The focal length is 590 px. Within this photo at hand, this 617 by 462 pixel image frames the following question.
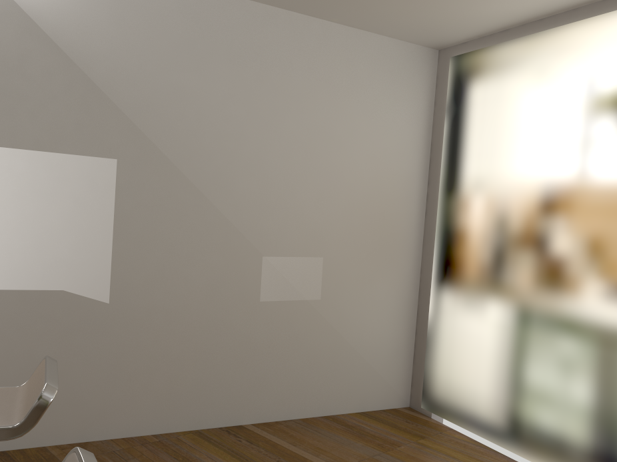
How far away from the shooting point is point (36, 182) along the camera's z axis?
3.21 metres

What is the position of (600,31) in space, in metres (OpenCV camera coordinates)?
(1.63, -1.12, 3.32)

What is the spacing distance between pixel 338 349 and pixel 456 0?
2.43 metres

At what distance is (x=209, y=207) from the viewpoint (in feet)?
12.1

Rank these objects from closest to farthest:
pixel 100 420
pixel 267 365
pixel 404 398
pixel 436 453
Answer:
pixel 100 420 < pixel 436 453 < pixel 267 365 < pixel 404 398

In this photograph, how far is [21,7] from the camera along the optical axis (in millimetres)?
3116

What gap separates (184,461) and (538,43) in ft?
10.7

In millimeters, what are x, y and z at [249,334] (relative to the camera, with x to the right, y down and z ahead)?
(-388, 681, 3887)

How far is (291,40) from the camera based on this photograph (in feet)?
12.8

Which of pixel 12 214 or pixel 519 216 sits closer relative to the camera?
pixel 12 214

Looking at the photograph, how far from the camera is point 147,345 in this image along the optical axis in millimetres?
3560

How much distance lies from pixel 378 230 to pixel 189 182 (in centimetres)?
146

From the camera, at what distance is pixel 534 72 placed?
12.1ft

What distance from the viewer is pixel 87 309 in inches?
133

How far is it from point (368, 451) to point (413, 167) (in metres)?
2.06

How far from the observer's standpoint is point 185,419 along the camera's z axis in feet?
12.2

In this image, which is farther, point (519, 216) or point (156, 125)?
point (519, 216)

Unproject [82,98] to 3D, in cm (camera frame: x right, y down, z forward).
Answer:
(-127, -74, 329)

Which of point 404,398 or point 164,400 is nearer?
point 164,400

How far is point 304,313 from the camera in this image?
161 inches

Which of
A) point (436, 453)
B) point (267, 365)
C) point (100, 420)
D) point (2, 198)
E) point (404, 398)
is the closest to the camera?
point (2, 198)

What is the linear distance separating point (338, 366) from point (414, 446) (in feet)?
2.51

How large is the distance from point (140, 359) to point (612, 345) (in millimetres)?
2656
